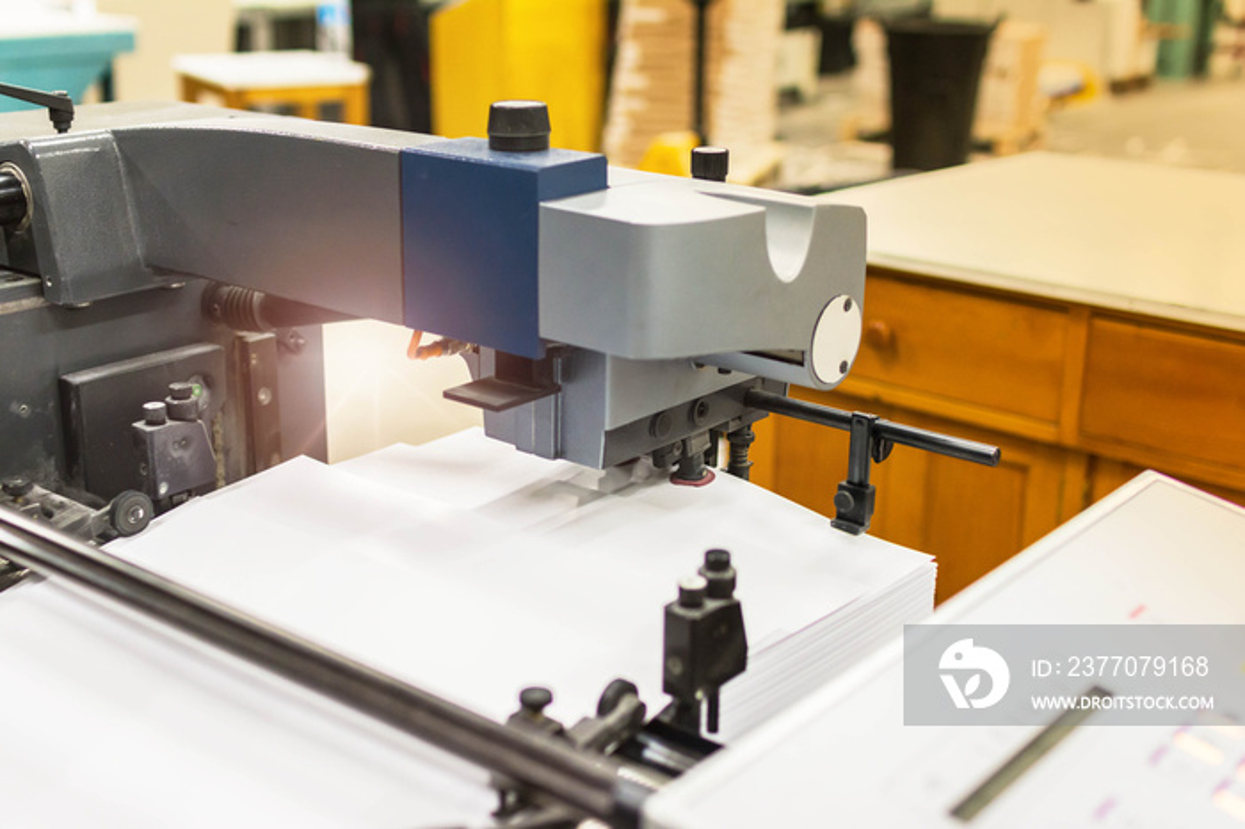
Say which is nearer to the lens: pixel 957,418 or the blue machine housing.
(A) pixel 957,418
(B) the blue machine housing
B
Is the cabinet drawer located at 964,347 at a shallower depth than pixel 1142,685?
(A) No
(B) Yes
A
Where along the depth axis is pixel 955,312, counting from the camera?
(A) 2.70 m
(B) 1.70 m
A
